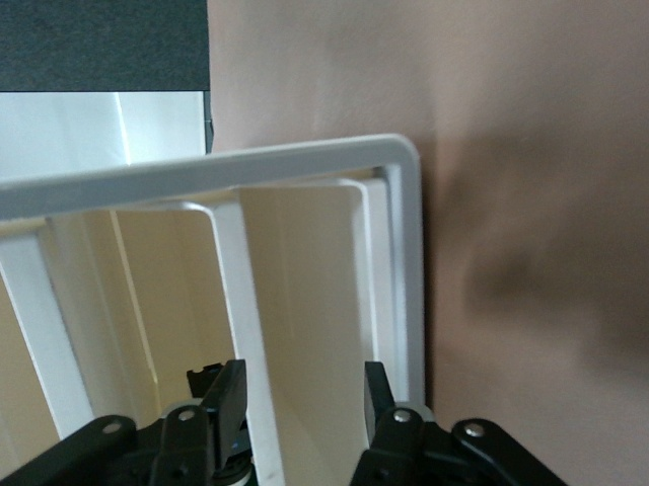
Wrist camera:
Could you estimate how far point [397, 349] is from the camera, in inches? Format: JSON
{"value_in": 7.8}

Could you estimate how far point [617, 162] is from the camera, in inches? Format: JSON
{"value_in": 4.4}

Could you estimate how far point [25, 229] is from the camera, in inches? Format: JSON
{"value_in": 5.0}

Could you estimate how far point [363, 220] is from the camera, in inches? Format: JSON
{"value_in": 7.3}

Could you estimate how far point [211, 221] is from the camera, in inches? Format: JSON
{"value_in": 5.9}

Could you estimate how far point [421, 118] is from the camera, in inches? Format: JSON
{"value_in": 7.2}

